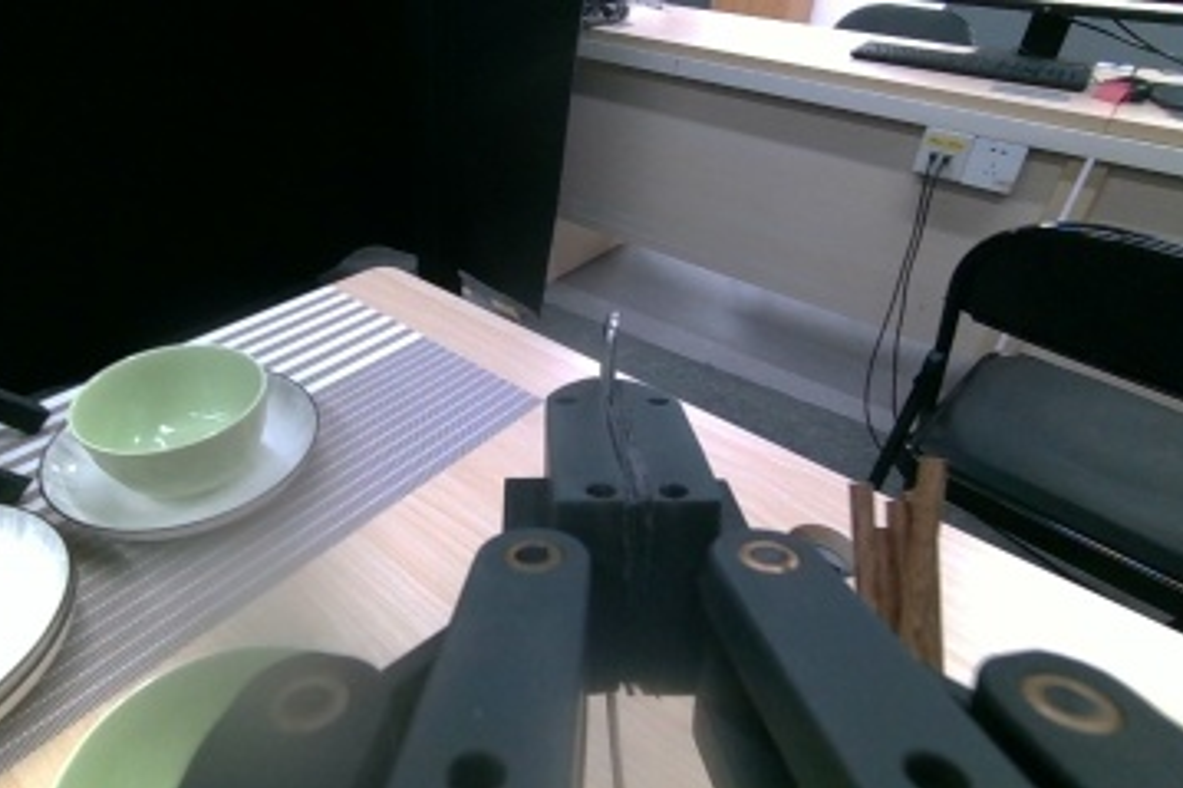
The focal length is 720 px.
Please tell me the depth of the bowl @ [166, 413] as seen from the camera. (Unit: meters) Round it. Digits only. 0.52
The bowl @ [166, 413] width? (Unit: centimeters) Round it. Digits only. 12
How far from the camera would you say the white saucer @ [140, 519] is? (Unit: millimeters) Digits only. 467
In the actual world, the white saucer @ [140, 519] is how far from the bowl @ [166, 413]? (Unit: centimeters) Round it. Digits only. 9
